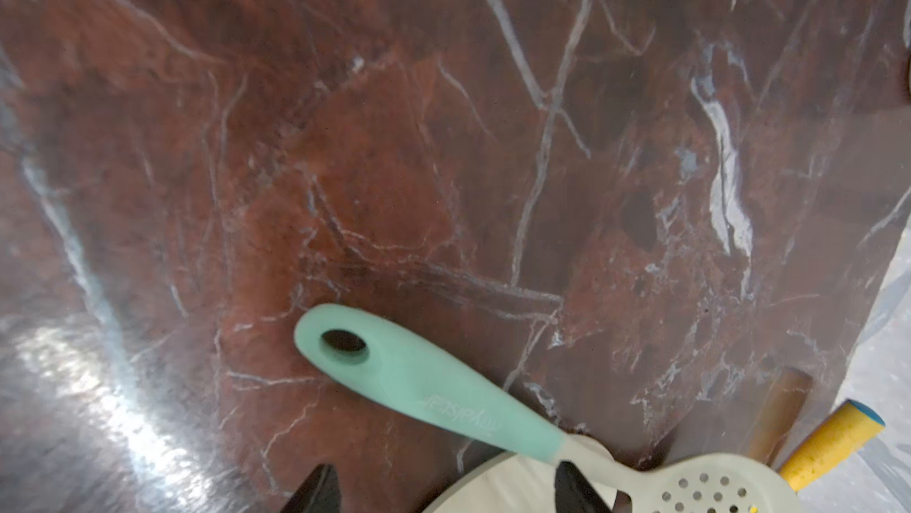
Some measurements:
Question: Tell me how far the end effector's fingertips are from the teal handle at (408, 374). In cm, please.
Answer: roughly 2.8 centimetres

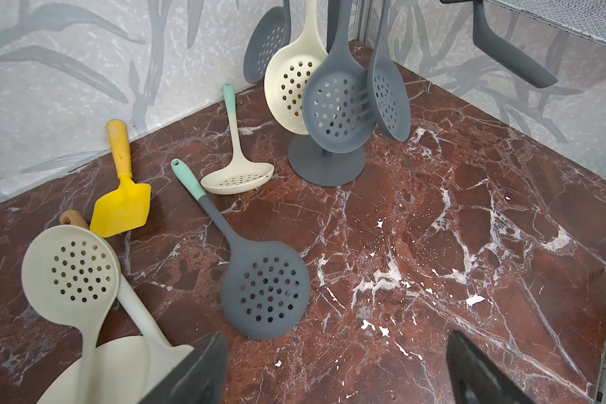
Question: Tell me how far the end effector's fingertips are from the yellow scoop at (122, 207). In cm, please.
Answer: roughly 39.5 centimetres

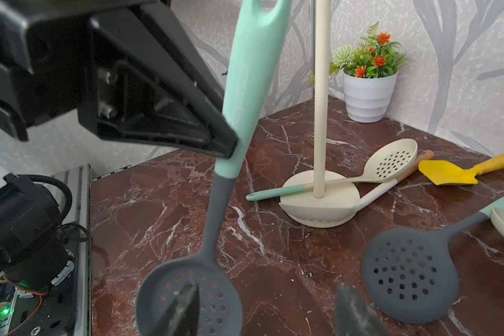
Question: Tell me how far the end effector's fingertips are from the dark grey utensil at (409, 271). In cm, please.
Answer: roughly 27.7 centimetres

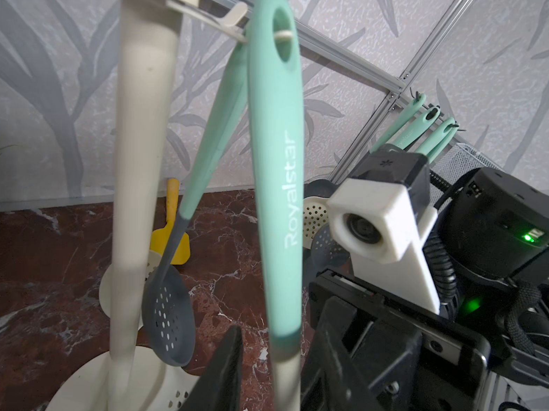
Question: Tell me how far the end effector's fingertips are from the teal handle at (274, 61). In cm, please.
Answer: roughly 9.1 centimetres

